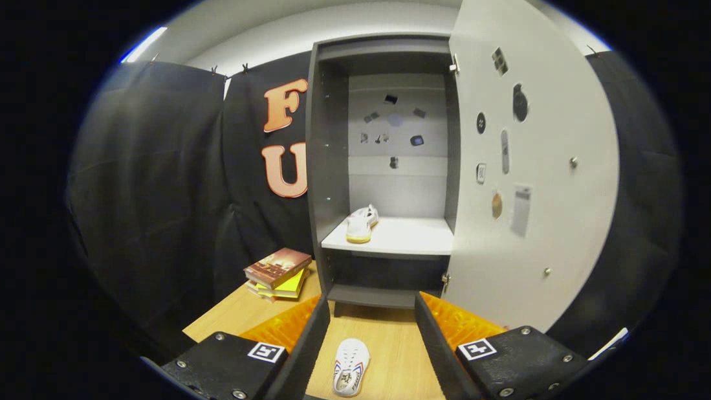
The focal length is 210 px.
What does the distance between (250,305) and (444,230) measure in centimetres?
69.1

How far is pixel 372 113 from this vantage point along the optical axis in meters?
0.642

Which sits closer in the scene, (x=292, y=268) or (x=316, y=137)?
(x=316, y=137)

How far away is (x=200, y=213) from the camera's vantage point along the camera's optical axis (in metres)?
0.797

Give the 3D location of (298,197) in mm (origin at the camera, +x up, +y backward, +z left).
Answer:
(15, -845, 233)

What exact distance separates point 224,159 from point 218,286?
0.730 meters

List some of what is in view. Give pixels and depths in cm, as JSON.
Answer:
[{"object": "pale shelf", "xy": [399, 237], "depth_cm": 49.6}, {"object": "cabinet", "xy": [328, 162], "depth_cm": 51.8}, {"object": "wooden table", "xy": [399, 363], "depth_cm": 35.5}]

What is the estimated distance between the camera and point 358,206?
29.20 inches

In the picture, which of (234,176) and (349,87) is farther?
(234,176)

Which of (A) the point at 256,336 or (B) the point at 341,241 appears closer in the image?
(A) the point at 256,336

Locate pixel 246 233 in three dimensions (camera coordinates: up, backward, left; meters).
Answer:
(-0.179, -0.936, 0.542)

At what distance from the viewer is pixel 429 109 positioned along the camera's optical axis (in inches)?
23.24

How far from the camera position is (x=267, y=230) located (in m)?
0.928

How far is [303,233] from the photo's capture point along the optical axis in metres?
0.880

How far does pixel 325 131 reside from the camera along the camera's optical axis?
49.0 cm

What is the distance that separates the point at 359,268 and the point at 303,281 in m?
0.264

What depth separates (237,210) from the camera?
0.921 meters

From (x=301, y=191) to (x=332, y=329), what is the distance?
0.594m
